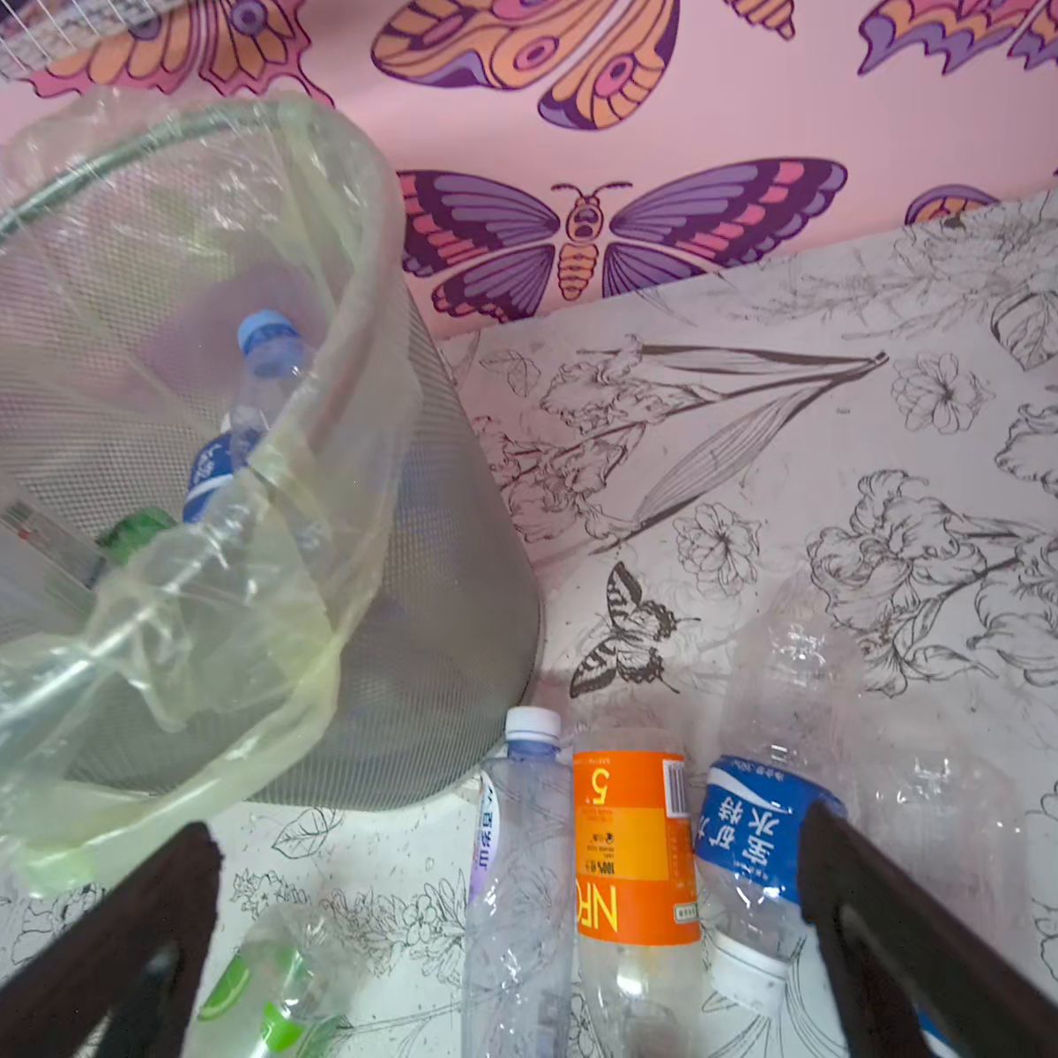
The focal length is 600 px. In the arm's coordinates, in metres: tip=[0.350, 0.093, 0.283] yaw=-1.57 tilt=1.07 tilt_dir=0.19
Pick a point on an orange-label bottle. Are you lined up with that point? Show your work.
Orange-label bottle: pixel (637, 897)
Spot straight below the gripper: (667, 911)
Gap right in the image: about -0.012 m
Gap up in the image: about 0.005 m
Image right, in the arm's axes = (cos(yaw), sin(yaw)) = (cos(-1.57), sin(-1.57)) = (0.001, -1.000)
Image up, in the arm's axes = (-sin(yaw), cos(yaw)) = (1.000, 0.001)
Move = gap right * image right + gap up * image up = -0.012 * (0.001, -1.000) + 0.005 * (1.000, 0.001) = (0.005, 0.012) m
New position = tip + move = (0.350, 0.093) + (0.005, 0.012) = (0.355, 0.105) m
Distance to move = sqrt(0.005^2 + 0.012^2) = 0.013 m
Lined up (within 0.02 m)? 0.013 < 0.02, so yes
